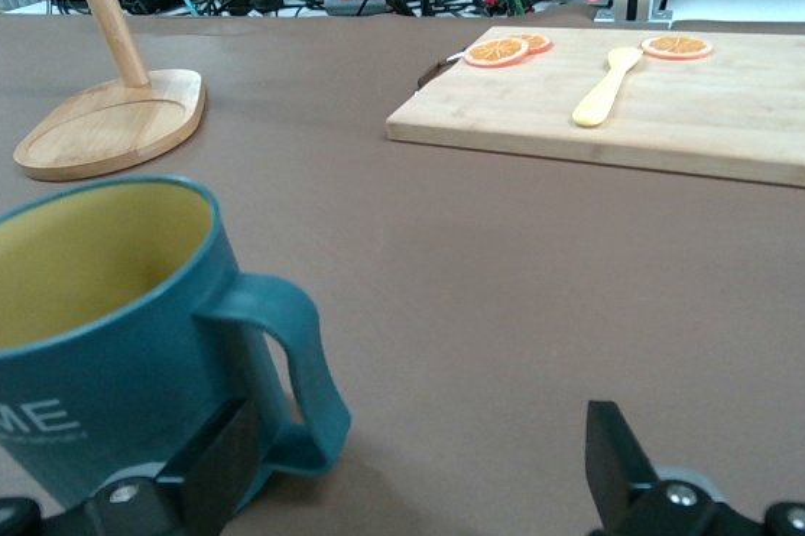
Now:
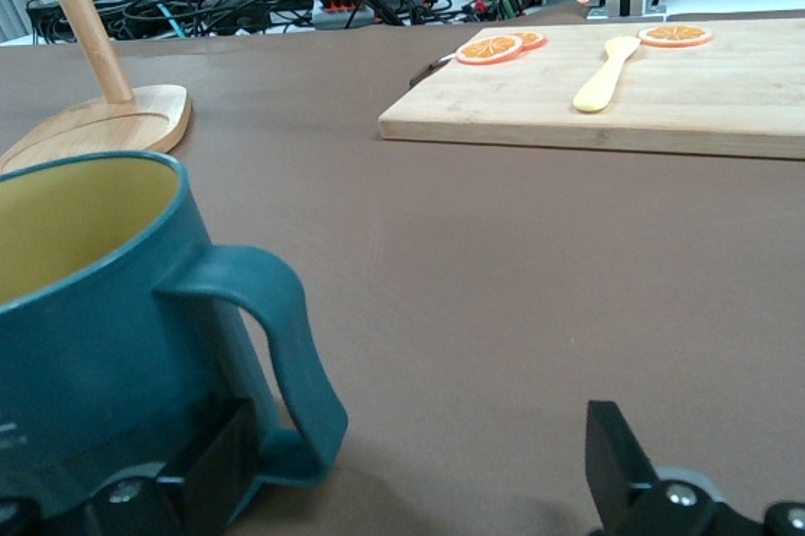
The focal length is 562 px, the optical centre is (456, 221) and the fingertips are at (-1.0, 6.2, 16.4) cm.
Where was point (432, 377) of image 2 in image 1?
[428, 379]
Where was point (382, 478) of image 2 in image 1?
[379, 470]
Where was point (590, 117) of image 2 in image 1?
[587, 132]
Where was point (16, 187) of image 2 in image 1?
[66, 205]
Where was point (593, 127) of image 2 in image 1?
[589, 142]
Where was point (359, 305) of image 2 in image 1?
[362, 307]
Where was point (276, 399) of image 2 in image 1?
[289, 398]
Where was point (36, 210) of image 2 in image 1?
[82, 225]
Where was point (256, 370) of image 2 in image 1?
[272, 374]
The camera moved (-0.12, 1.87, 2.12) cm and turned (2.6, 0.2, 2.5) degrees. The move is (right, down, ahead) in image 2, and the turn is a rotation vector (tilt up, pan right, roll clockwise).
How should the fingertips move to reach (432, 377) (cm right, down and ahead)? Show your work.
In image 1: (428, 379)
Lens distortion: small
Corrected for the turn = (428, 379) rotated by (-2.6, -0.2, -2.5) degrees = (433, 408)
Parallax in y = 408 − 377 = 31 px
Pixels from centre = 408 − 221 = 187 px
Depth = (focal length × move down − pixels from centre × move ahead) / parallax = (562 × 1.87 − 187 × 2.12) / 31 = (1050.94 − 396.44) / 31 = 654.5 / 31 = 21.1 cm
Right of the camera = (x − centre x) × depth / focal length = (432 − 456) × 21.1 / 562 = -0.9 cm
Down from the camera = (y − centre y) × depth / focal length = (377 − 221) × 21.1 / 562 = 5.9 cm
From the fingertips = (right, down, depth) − fingertips = (-0.9, 5.9, 21.1) − (-1.0, 6.2, 16.4) = (0.1, -0.3, 4.7) cm
Would the fingertips close on that exact spot? no
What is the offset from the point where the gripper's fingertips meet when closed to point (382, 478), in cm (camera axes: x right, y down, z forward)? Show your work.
In image 1: (379, 470)
Lens distortion: small
Corrected for the turn = (379, 470) rotated by (-2.6, -0.2, -2.5) degrees = (387, 505)
Parallax in y = 505 − 478 = 27 px
Pixels from centre = 505 − 221 = 284 px
Depth = (focal length × move down − pixels from centre × move ahead) / parallax = (562 × 1.87 − 284 × 2.12) / 27 = (1050.94 − 602.08) / 27 = 448.86 / 27 = 16.6 cm
Right of the camera = (x − centre x) × depth / focal length = (382 − 456) × 16.6 / 562 = -2.2 cm
Down from the camera = (y − centre y) × depth / focal length = (478 − 221) × 16.6 / 562 = 7.6 cm
From the fingertips = (right, down, depth) − fingertips = (-2.2, 7.6, 16.6) − (-1.0, 6.2, 16.4) = (-1.2, 1.4, 0.2) cm
Would the fingertips close on that exact spot? maybe
